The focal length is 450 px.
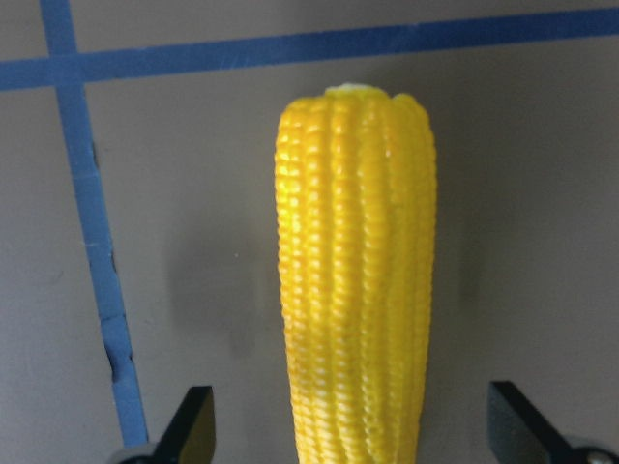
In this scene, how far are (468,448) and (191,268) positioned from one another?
141 millimetres

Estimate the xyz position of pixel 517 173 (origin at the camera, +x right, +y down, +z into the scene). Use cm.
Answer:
(7.9, -2.2, 17.2)

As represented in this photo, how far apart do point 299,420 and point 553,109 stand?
0.480ft

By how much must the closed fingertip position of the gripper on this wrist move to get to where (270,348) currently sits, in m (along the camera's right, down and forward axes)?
(-0.029, -0.011, 0.019)

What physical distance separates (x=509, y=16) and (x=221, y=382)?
0.580 feet

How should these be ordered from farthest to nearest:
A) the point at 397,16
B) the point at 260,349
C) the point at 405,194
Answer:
1. the point at 260,349
2. the point at 397,16
3. the point at 405,194

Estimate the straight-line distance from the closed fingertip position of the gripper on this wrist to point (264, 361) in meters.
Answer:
0.038

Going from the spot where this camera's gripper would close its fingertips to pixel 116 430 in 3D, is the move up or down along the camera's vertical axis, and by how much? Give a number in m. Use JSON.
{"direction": "down", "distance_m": 0.023}

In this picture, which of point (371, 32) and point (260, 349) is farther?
point (260, 349)

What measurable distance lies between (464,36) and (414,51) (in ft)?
0.062

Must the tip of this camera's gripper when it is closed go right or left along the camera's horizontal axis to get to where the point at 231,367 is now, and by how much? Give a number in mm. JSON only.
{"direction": "left", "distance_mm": 45}

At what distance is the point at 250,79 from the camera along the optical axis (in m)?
0.160

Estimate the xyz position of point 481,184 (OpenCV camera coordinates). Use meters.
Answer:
(0.064, -0.018, 0.172)

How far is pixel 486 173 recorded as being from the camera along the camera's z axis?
0.171 meters

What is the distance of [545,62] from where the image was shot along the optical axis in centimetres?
16.5

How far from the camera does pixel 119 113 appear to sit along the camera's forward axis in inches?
6.26

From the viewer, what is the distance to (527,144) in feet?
0.558

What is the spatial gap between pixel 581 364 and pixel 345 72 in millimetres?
156

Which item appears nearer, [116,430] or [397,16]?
[397,16]

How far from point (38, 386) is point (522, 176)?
0.207 metres

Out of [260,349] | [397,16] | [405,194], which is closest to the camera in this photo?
[405,194]

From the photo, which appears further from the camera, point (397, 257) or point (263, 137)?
point (263, 137)

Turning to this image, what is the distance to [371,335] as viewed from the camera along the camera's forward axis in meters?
0.131

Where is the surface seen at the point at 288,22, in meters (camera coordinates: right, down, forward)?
(-0.009, -0.073, 0.156)

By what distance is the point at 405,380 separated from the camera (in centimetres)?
13.8

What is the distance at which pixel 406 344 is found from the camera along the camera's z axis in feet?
0.446

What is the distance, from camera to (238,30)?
156 mm
